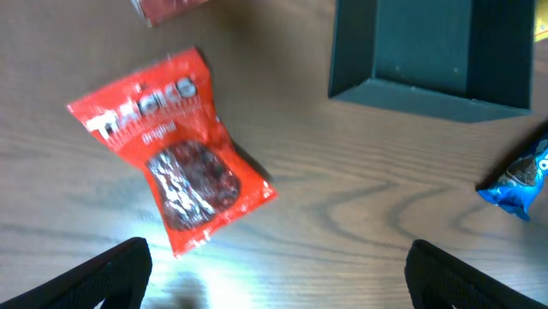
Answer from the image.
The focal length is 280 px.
> To back away from the red snack bag located at (x=149, y=115), should the gripper move toward the left or right side of the image?
Right
> For a grab at the centre of this view, which way would the grab be too far relative to the box located at (x=432, y=56), right or left?
Left
